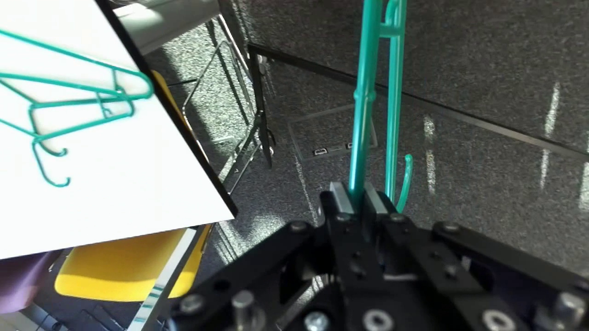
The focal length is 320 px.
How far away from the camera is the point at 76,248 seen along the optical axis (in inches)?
38.13

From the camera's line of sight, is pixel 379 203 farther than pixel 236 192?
No

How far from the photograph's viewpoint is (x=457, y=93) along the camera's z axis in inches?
45.90

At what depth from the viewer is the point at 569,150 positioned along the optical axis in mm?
1201

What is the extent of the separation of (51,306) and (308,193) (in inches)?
107.47

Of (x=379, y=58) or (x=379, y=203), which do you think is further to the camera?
(x=379, y=58)

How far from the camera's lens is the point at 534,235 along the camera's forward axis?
4.881ft

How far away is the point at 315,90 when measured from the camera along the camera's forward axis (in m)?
1.246

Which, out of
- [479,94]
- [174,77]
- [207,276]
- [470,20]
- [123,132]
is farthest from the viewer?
[207,276]

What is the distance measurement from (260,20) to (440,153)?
0.896 m

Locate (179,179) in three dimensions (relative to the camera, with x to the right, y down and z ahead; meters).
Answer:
(-0.210, 0.027, 0.600)

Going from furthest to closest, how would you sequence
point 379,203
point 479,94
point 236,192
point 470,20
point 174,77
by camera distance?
point 236,192, point 174,77, point 479,94, point 470,20, point 379,203

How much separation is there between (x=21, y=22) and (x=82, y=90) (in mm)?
116

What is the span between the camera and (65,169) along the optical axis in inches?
24.96

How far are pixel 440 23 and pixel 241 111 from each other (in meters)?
0.800

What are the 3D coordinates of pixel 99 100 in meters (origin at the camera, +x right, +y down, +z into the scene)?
(-0.310, -0.105, 0.514)

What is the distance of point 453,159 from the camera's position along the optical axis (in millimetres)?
1327

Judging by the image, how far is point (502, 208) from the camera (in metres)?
1.432

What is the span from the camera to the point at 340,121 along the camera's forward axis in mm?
1304

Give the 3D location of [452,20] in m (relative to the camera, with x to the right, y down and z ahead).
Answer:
(0.531, -0.474, 1.031)

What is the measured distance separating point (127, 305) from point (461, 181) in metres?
2.561

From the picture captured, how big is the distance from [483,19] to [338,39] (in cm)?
46.4

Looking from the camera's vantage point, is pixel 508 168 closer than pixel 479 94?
No
